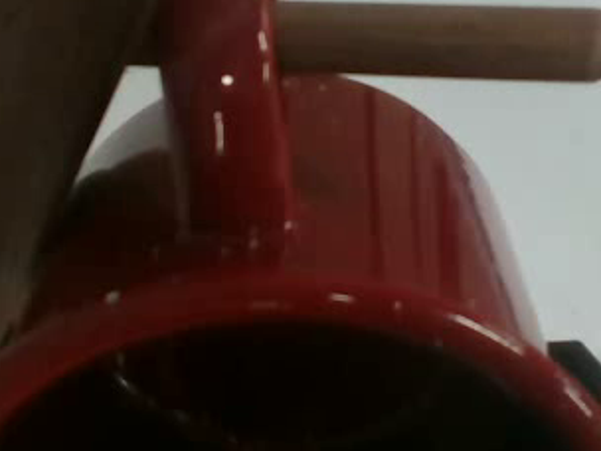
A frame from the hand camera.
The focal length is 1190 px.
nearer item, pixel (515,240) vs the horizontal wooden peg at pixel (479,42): the horizontal wooden peg at pixel (479,42)
